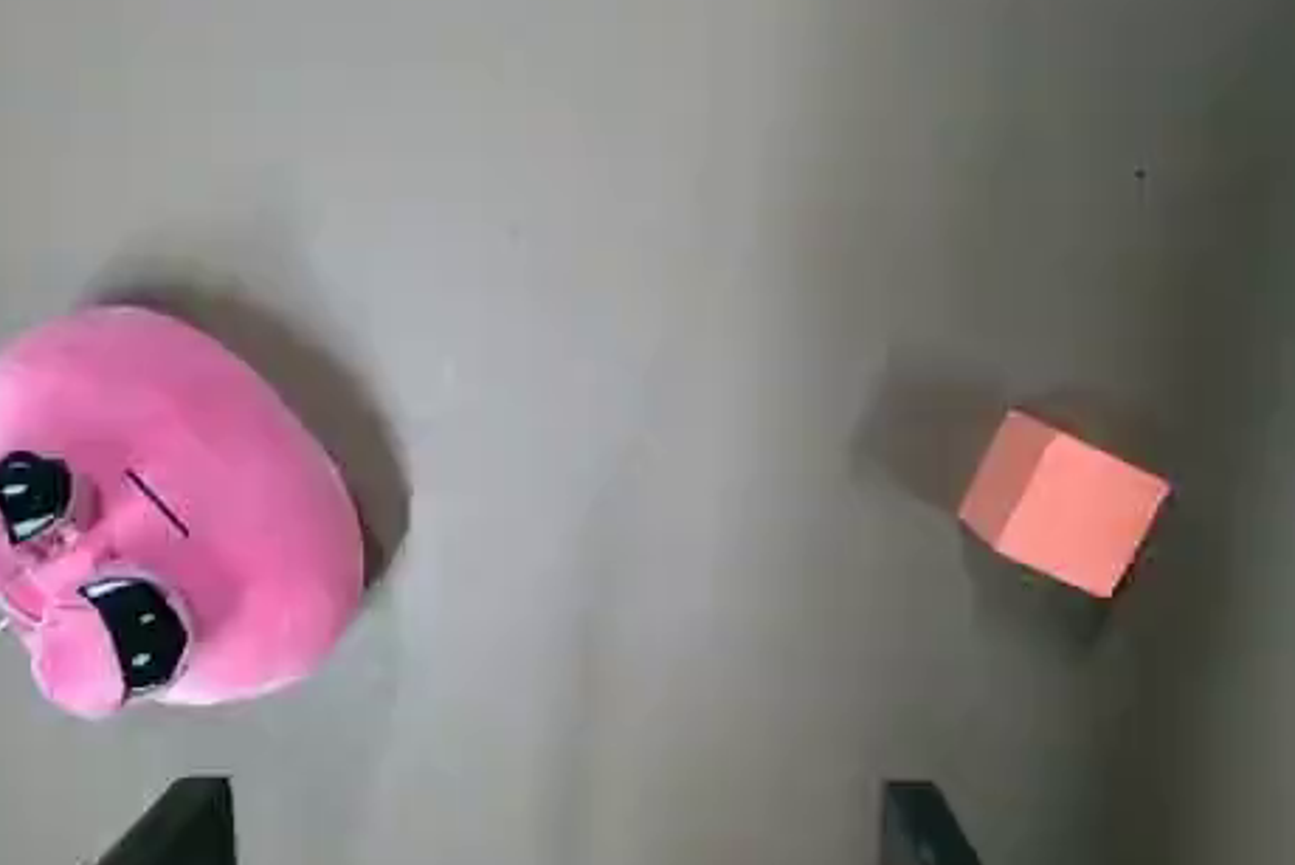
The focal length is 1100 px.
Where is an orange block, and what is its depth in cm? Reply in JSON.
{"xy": [1051, 500], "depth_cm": 49.5}
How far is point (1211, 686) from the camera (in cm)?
57.7
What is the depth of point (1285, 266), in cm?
52.9
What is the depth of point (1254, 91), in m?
0.51
